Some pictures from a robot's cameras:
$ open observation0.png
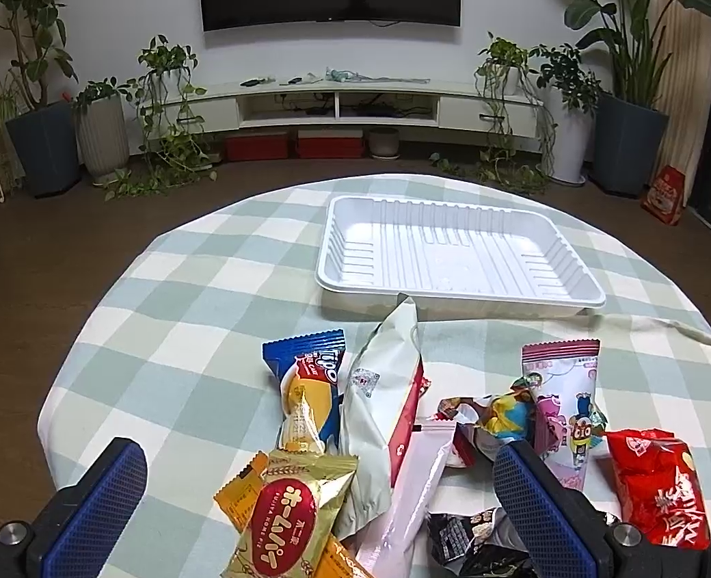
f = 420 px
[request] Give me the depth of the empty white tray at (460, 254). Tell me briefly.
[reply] Close to 468 mm.
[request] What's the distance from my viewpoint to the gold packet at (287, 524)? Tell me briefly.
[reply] Maybe 180 mm.
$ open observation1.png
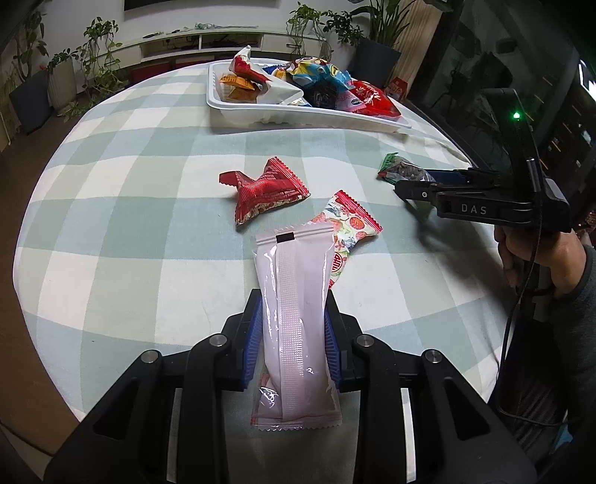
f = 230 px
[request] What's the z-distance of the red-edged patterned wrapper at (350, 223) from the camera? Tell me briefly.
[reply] It's 158 mm away.
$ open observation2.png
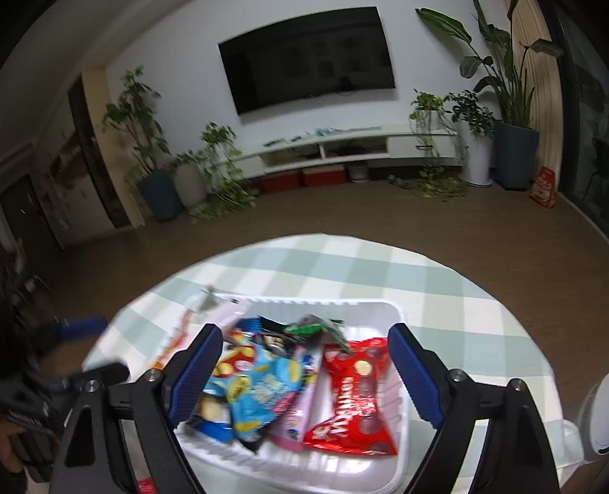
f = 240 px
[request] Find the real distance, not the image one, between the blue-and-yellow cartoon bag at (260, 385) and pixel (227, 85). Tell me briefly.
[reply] They're about 2196 mm apart.
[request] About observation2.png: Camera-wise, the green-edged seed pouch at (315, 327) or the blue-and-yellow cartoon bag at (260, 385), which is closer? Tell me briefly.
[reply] The blue-and-yellow cartoon bag is nearer.
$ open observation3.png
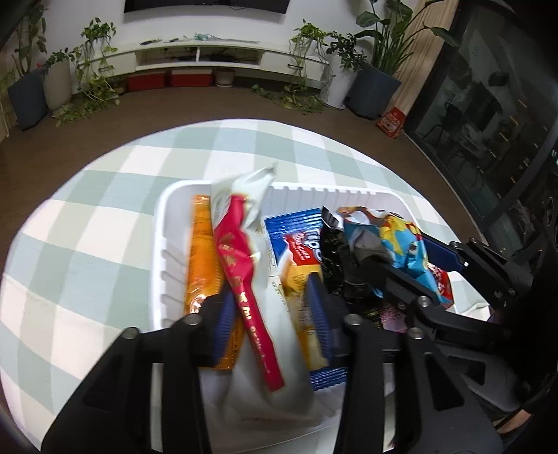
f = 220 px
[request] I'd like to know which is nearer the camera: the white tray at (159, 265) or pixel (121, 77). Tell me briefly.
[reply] I'd say the white tray at (159, 265).
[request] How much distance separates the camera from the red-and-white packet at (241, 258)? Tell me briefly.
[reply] Looks like 110 mm.
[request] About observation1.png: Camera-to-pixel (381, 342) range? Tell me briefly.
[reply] The depth is 74 mm.
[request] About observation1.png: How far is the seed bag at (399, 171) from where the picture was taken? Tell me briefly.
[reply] The seed bag at (399, 171) sits about 206 mm away.
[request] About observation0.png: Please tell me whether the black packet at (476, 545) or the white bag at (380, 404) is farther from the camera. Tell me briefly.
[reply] My answer is the white bag.
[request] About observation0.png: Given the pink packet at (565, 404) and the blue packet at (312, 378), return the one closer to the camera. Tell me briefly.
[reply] the pink packet
